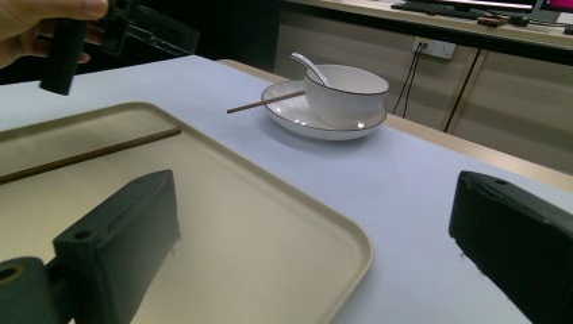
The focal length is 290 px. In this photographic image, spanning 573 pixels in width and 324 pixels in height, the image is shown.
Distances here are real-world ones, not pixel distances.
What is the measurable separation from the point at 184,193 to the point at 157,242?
0.213 m

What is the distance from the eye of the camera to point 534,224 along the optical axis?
6.6 centimetres

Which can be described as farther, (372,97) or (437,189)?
(372,97)

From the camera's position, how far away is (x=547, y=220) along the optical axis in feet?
0.208

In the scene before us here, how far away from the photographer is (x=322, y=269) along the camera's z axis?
0.720 ft

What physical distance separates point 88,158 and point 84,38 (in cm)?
11.9

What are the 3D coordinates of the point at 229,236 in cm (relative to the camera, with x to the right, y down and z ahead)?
(-4.6, 6.1, 23.9)

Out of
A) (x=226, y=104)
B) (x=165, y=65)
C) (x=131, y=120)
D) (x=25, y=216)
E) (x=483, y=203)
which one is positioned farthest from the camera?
(x=165, y=65)

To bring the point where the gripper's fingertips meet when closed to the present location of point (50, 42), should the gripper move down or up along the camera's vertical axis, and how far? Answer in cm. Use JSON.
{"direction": "up", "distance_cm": 11.8}

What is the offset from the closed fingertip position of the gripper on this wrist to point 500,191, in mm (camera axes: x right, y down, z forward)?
(48, 1, -35)

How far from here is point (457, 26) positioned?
3.533 ft

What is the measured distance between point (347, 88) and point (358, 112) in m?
0.076

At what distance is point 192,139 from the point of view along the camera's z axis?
355 mm

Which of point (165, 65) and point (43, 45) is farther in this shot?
point (165, 65)

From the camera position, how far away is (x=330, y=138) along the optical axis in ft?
1.205

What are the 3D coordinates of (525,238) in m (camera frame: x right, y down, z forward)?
(0.056, 0.018, 0.068)

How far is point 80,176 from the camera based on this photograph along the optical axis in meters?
0.285

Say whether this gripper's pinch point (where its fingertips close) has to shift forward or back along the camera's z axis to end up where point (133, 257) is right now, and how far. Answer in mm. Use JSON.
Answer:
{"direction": "back", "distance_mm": 49}

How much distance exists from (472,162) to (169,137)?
0.383 meters

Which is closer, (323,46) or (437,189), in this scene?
(437,189)

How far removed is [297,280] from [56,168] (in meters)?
0.263

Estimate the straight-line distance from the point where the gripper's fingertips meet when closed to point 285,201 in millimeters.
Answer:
168

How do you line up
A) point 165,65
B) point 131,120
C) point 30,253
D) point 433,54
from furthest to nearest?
1. point 433,54
2. point 165,65
3. point 131,120
4. point 30,253

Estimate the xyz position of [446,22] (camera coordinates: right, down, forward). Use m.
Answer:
(0.605, -0.526, 1.099)

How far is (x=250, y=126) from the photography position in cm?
41.0

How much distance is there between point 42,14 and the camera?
236mm

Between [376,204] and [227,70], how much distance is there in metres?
0.444
